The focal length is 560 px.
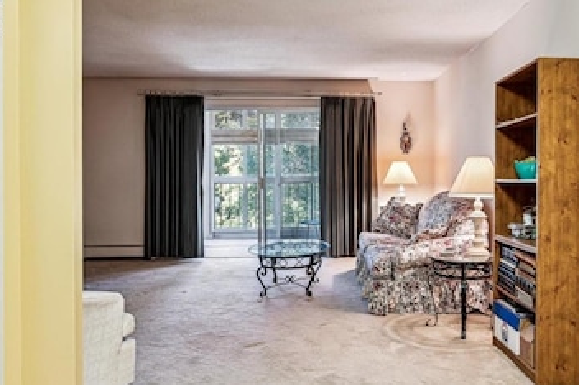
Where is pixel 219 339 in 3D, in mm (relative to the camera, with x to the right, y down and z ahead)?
(-481, 1048, 4189)

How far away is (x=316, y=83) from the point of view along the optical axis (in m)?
7.66

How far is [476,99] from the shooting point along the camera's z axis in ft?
17.9

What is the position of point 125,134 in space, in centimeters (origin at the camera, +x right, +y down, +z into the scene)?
(-218, -80, 793)

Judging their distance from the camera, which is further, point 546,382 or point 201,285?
point 201,285

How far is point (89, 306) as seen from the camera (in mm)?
3046

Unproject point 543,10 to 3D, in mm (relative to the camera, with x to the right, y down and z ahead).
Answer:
(1747, -1251, 3634)

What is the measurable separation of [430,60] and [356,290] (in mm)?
2691

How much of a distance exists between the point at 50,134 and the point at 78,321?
0.76m

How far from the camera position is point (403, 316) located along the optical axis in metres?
4.59

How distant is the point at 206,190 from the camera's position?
7988mm

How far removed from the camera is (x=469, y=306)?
15.2 ft

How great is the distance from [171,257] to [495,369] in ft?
17.4

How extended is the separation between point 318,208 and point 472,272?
11.3 feet

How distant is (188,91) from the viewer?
771cm

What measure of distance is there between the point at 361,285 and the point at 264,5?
2.97m

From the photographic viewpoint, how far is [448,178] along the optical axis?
6.74 meters

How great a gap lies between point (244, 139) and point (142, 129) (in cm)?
137

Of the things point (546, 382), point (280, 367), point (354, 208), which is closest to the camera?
point (546, 382)

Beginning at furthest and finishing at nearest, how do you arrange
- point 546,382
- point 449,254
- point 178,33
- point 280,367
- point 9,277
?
point 178,33 > point 449,254 > point 280,367 > point 546,382 > point 9,277

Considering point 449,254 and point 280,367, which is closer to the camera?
point 280,367

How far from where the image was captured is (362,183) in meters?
7.60

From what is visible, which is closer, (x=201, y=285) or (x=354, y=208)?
(x=201, y=285)
